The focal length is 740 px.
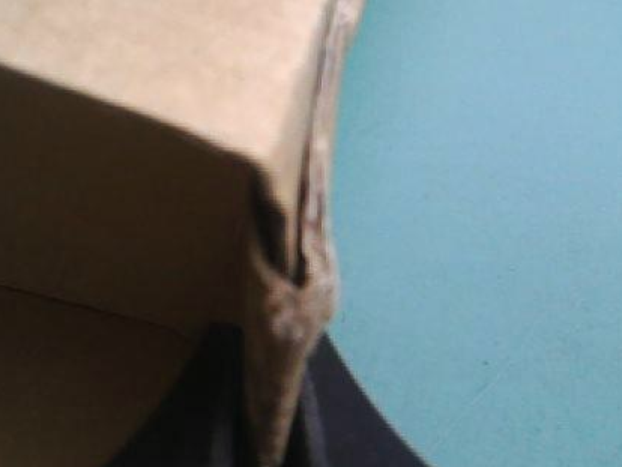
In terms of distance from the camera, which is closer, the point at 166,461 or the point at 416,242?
the point at 166,461

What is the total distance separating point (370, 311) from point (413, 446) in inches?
2.01

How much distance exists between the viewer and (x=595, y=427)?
27.5 cm

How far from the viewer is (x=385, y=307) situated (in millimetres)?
289

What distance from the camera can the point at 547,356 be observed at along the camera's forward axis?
0.29 meters

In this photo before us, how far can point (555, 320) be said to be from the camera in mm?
298

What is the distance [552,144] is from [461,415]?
14.7 cm

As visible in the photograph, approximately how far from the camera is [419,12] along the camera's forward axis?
0.40 m

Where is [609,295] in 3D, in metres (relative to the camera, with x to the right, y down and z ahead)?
(0.118, 0.024, 0.309)

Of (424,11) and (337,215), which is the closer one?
(337,215)

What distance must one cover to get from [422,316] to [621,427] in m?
0.08

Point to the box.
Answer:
[48, 3]

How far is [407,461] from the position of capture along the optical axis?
0.273ft

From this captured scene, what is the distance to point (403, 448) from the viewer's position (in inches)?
3.40

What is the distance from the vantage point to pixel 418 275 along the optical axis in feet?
0.98

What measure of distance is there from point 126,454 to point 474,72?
1.079 ft

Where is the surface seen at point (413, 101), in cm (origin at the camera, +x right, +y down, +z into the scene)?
(4.9, -6.4, 35.8)

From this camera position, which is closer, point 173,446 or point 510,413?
point 173,446
